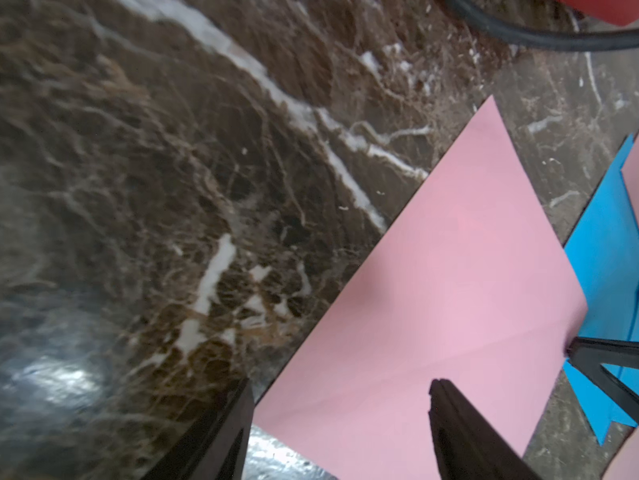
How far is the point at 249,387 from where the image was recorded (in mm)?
95

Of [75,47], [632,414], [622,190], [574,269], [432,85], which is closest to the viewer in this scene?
[75,47]

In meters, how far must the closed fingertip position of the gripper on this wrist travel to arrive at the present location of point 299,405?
0.025

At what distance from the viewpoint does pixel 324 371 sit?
114mm

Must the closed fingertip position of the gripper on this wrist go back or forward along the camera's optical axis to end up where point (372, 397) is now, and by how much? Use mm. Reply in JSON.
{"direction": "forward", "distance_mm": 31}

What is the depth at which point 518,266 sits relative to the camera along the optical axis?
0.165m

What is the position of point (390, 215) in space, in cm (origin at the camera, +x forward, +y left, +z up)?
(12.3, -3.3, 1.1)

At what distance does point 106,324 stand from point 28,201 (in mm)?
36

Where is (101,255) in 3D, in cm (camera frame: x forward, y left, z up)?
(8.3, 6.3, -0.4)

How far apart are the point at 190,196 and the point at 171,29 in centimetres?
4.8

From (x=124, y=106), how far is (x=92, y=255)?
4.2cm

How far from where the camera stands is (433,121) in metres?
0.130

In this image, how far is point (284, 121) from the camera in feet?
0.333

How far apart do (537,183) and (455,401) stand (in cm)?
16.0

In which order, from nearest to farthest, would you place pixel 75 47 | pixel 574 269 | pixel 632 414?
1. pixel 75 47
2. pixel 632 414
3. pixel 574 269

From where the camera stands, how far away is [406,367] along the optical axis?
0.434ft

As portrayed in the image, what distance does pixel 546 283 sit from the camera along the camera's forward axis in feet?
0.587

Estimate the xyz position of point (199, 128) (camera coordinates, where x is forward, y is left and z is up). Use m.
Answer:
(0.091, 0.039, 0.034)

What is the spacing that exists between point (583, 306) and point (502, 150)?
0.155 meters

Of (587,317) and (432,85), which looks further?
(587,317)

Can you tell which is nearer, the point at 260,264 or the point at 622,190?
the point at 260,264

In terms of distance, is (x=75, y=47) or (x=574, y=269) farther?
(x=574, y=269)

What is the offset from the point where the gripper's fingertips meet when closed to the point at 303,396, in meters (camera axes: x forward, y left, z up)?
(0.016, 0.014, -0.010)

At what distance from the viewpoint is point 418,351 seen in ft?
0.443

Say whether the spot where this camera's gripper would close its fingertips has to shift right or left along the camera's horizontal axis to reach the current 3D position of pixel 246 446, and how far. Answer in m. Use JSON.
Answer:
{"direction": "left", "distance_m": 0.032}

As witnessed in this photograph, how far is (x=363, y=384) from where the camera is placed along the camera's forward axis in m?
0.123

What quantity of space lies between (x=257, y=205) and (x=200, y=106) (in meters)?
0.035
